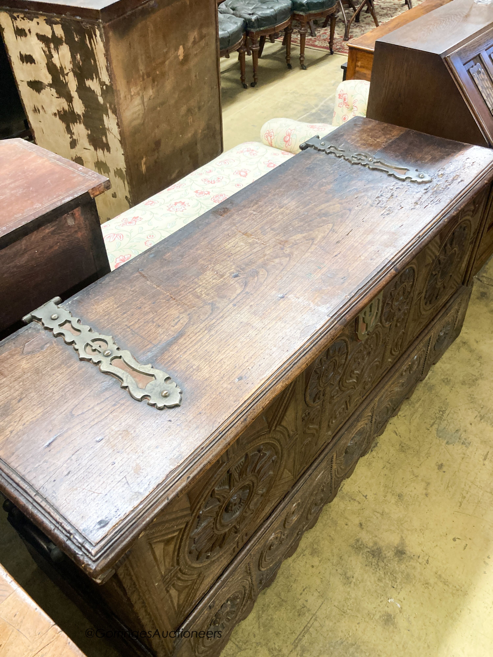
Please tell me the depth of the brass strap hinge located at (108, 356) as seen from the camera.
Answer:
145.8 centimeters
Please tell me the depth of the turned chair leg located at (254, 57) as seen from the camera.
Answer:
430.7 centimeters
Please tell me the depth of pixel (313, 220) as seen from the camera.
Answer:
172.2 centimeters
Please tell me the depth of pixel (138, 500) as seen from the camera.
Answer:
128.3 centimeters
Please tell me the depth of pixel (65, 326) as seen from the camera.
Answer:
151.9 centimeters
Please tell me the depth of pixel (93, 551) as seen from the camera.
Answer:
123.8 centimeters
